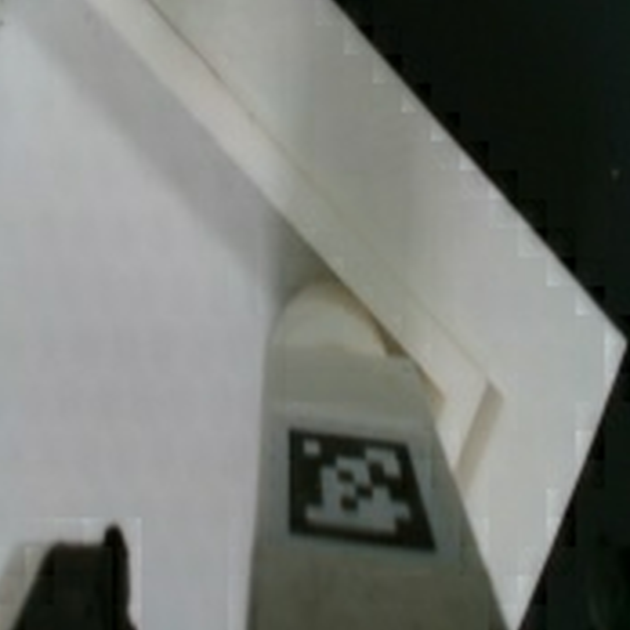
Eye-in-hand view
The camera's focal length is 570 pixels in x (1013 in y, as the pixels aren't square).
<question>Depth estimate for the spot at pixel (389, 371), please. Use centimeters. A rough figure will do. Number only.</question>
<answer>12</answer>
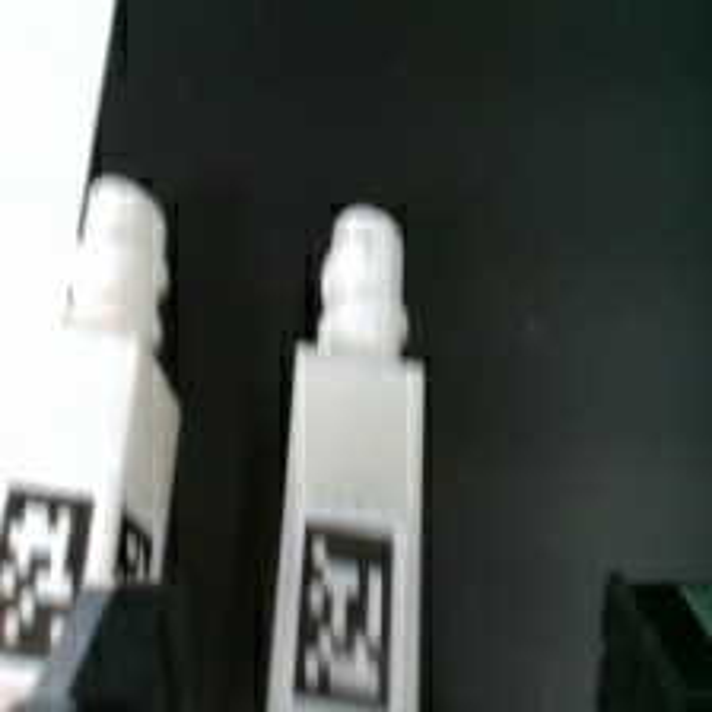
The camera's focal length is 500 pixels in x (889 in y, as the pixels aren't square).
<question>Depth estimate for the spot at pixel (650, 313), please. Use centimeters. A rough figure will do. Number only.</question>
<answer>15</answer>
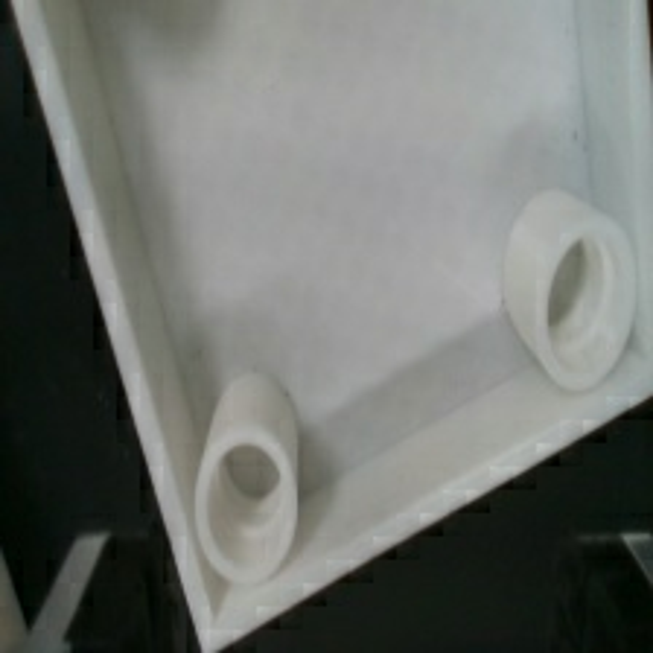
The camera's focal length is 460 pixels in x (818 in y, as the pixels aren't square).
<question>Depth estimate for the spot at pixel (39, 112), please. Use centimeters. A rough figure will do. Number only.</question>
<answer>15</answer>
